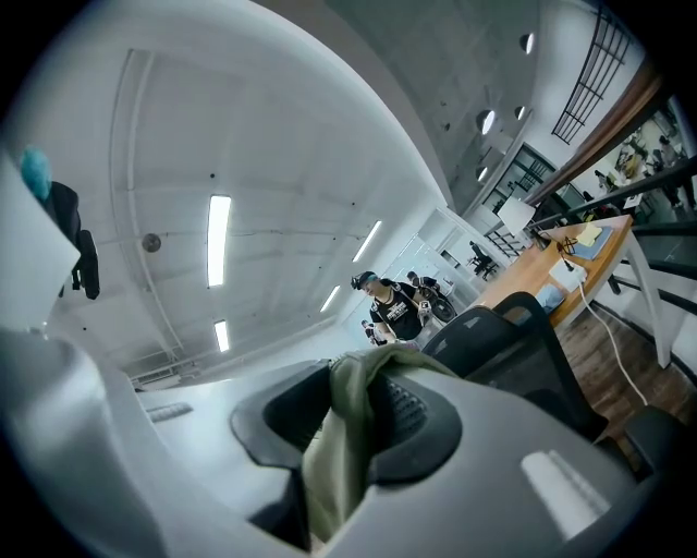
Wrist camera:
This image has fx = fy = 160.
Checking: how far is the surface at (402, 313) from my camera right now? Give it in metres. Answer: 1.29
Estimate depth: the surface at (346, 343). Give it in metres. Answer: 5.53
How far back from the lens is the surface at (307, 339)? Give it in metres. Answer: 5.17
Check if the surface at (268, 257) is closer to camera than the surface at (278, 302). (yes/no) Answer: yes
